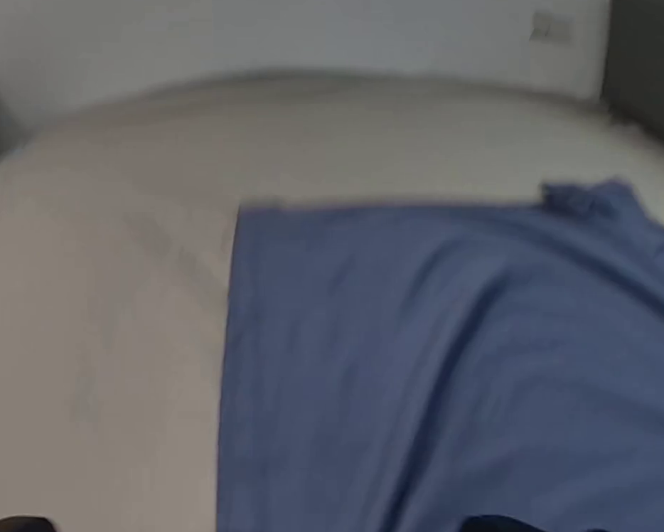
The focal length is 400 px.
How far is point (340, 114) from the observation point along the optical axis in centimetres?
83.8

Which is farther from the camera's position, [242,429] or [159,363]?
[159,363]

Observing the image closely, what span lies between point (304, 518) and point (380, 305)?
19.3 centimetres

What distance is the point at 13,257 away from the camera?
1.378ft

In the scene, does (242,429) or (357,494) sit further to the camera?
(242,429)

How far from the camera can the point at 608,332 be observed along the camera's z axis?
0.332m

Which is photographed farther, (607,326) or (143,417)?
(607,326)

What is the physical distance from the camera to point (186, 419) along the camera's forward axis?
9.79 inches

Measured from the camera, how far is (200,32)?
1109mm

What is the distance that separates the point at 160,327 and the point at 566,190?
1.872 ft

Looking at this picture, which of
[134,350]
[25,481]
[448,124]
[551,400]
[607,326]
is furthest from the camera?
[448,124]

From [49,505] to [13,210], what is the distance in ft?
1.864

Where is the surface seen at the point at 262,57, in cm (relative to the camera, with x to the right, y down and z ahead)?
(-19.3, -67.7, 119.0)

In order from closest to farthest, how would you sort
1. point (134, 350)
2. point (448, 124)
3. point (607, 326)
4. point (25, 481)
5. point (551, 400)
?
point (25, 481) < point (551, 400) < point (134, 350) < point (607, 326) < point (448, 124)

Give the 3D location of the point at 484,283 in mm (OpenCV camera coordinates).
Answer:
(149, 13, 380)

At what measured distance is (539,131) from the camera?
0.837 m

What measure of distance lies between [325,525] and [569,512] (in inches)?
6.19

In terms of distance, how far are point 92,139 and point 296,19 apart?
28.62 inches

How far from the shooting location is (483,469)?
22.6 centimetres

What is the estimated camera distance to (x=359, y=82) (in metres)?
1.115

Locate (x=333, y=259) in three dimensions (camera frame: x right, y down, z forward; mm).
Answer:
(2, -7, 402)

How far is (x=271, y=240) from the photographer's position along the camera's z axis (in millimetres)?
430

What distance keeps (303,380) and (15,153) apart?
106.8cm
